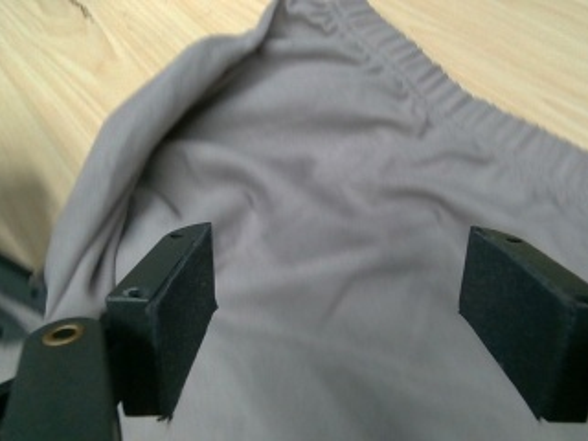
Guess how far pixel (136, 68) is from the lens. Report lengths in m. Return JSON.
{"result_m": 0.276}
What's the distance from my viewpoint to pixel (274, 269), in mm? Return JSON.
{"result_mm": 193}
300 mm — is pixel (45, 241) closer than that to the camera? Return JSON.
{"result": true}
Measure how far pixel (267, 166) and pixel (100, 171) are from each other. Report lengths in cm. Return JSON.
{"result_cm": 8.5}
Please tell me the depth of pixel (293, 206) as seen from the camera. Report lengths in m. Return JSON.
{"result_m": 0.209}
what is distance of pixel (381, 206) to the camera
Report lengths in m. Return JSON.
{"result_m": 0.204}
